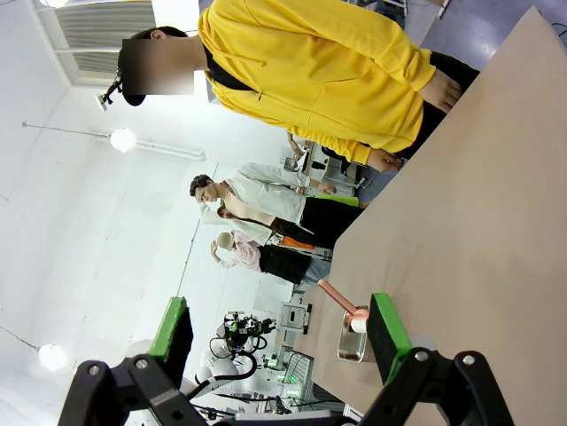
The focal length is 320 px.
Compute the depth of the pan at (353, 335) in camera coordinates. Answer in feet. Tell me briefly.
Close to 2.5 feet.
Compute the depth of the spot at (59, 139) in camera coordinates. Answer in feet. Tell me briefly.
Close to 12.2 feet.
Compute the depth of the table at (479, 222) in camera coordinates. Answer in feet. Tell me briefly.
Close to 1.3 feet.
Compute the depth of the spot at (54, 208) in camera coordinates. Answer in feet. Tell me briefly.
Close to 12.3 feet.
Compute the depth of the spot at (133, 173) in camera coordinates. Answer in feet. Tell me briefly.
Close to 14.5 feet.
